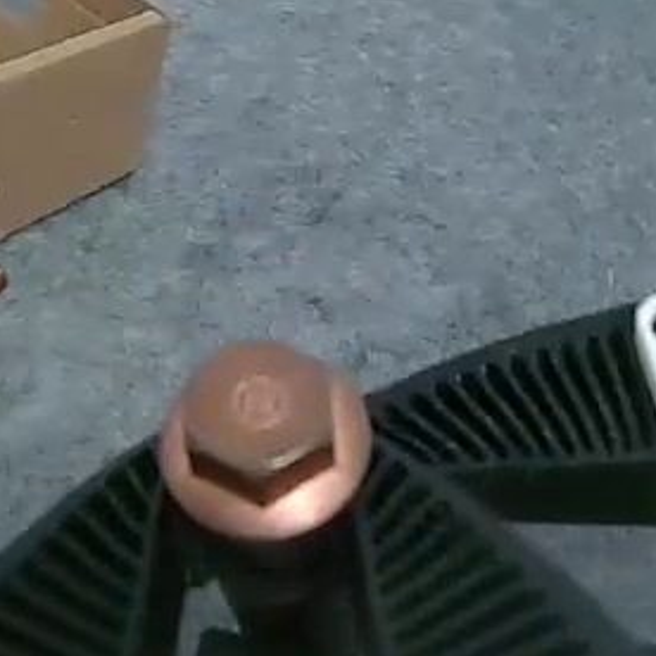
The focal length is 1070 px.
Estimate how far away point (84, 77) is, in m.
0.348
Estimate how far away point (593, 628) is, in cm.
8.7
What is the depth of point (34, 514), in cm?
29.4
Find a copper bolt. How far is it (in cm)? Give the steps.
Position in the image: (267, 429)
Opposite edges: (180, 399), (353, 493)
Size in pixels = √((353 - 180)² + (493 - 399)²) = 197 px
Physical size ≈ 2.0 cm
Depth = focal length · physical size / size in pixels = 1070 · 2.0 / 197 = 10.9 cm
